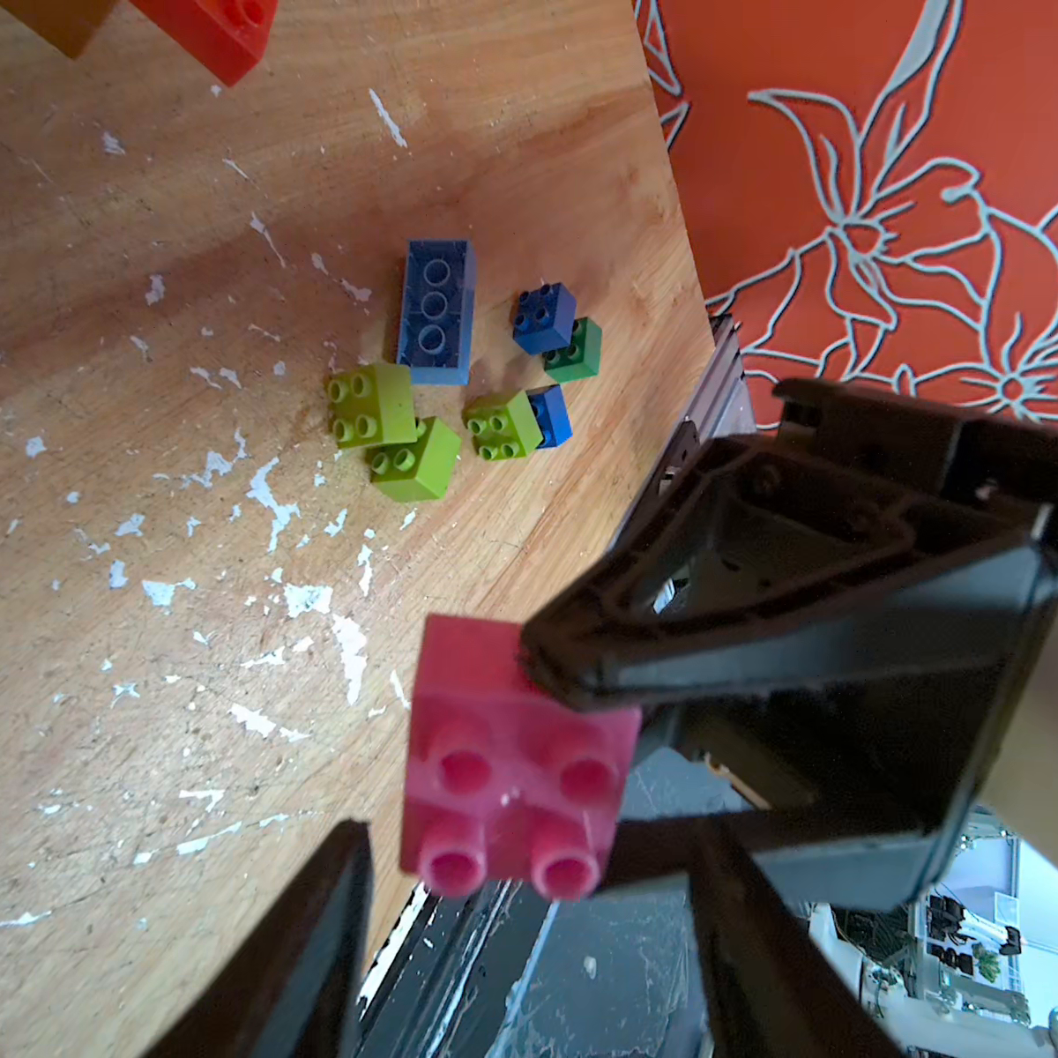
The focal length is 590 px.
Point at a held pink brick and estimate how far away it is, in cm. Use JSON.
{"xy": [512, 732], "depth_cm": 8.9}
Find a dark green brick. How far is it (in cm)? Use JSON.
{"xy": [576, 349], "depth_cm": 38.7}
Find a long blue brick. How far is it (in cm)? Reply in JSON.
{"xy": [435, 312], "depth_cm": 29.7}
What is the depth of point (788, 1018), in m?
0.060
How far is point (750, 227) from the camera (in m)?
0.682
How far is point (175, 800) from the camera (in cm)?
20.9
